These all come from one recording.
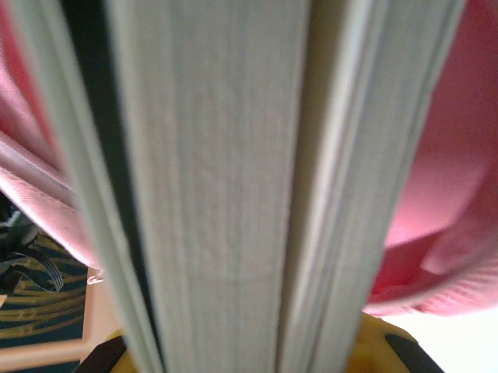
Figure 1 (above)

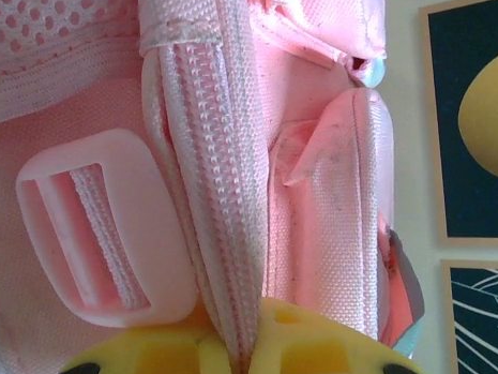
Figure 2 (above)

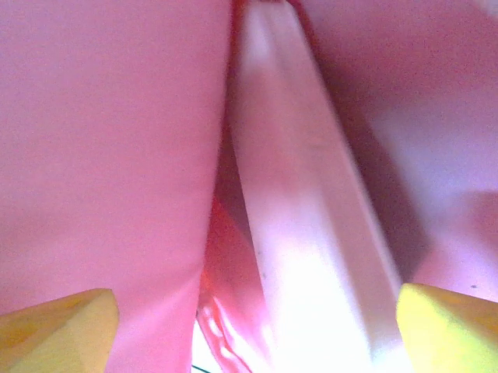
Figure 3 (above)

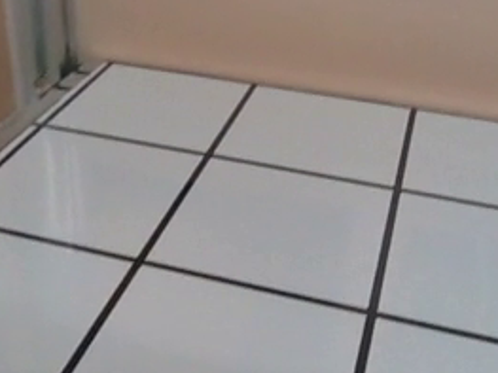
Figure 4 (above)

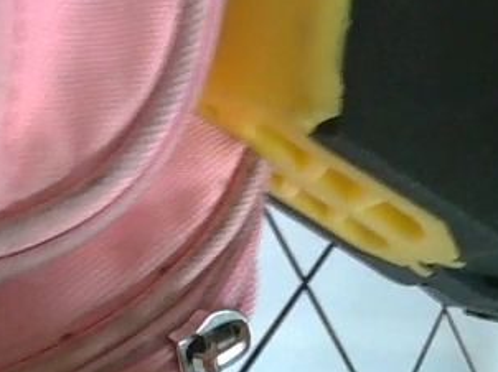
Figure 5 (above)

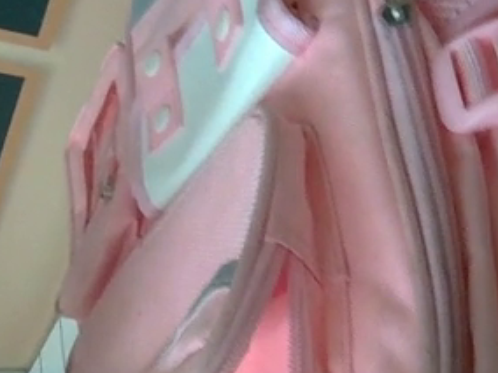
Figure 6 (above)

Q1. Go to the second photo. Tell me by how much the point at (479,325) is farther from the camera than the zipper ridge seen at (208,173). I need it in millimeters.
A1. 531

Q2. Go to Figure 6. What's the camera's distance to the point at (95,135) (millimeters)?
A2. 455

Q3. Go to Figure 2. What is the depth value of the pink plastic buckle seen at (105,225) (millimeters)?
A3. 72

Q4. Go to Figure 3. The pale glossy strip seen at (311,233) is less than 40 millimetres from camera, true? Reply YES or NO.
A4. NO.

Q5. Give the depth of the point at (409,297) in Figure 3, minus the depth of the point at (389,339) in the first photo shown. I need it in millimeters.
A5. 24

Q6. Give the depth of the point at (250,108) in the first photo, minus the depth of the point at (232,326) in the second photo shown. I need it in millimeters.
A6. -28

